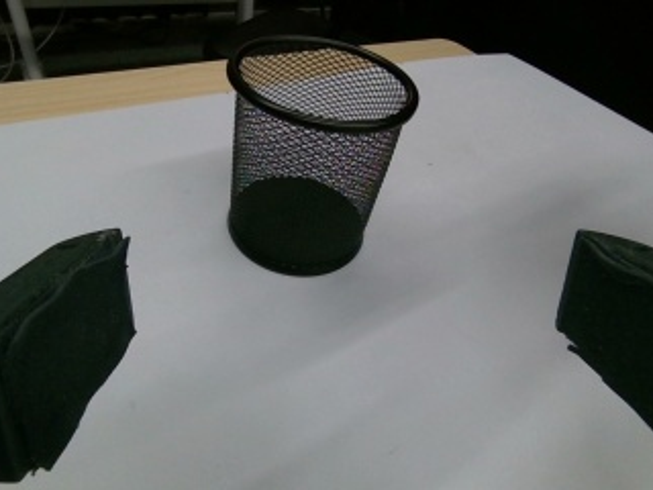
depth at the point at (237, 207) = 23.9 centimetres
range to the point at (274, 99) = 23.1 centimetres
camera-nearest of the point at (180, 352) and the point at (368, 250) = the point at (180, 352)
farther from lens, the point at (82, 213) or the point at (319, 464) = the point at (82, 213)
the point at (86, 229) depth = 24.3 centimetres
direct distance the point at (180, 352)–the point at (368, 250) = 12.5 centimetres
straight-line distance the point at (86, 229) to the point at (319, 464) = 17.5 centimetres
